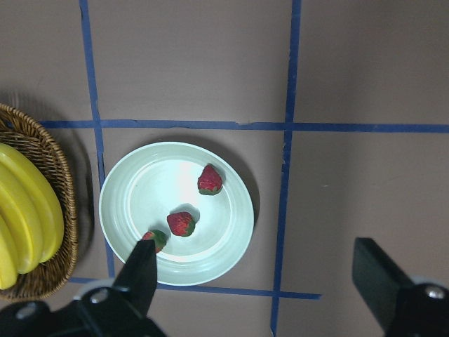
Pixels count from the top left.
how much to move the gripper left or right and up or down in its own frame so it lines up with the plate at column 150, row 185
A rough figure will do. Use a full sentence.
The in-plane displacement from the gripper axis to the plate at column 150, row 185 amounts to 12 centimeters left and 4 centimeters down.
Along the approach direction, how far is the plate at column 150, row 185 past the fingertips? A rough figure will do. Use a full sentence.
Ignoring sideways offset, the plate at column 150, row 185 is ahead of the fingertips along the gripper's axis by 25 centimeters.
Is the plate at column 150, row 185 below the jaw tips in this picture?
No.
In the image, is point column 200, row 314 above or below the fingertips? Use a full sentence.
Point column 200, row 314 appears below the fingertips in the image.
